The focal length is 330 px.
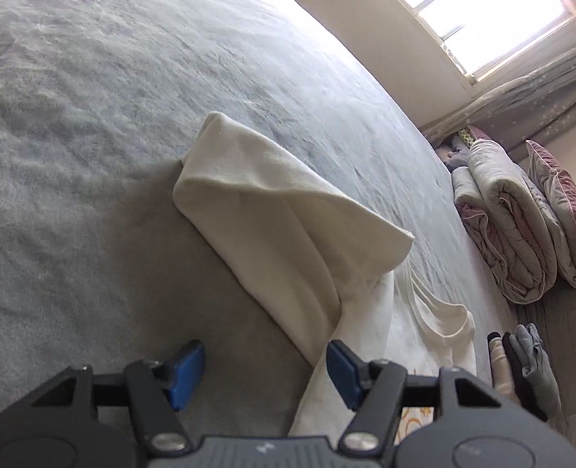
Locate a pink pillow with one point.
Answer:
[563,206]

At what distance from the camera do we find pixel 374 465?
1.93 inches

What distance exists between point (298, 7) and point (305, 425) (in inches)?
56.34

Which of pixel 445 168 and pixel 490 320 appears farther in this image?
pixel 445 168

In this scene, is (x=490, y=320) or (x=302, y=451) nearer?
(x=302, y=451)

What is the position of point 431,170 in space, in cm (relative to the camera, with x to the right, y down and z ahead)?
(47.0, -21.5, 99.5)

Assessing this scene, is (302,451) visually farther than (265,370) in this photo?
No

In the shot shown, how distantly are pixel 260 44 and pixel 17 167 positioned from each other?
45.4 cm

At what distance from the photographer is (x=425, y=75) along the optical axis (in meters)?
2.077

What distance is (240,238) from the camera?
0.195m

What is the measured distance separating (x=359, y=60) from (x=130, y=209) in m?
2.448

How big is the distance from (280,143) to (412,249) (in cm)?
25.6

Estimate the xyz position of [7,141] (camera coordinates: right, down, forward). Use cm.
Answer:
(-14.6, -5.5, 12.1)

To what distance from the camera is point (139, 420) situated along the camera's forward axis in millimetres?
60

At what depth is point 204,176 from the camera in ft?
0.553

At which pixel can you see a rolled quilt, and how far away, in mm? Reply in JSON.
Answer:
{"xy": [506, 223], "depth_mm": 934}

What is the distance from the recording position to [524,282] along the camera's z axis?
97.8cm

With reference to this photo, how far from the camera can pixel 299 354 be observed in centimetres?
19.7

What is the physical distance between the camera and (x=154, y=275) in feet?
0.500
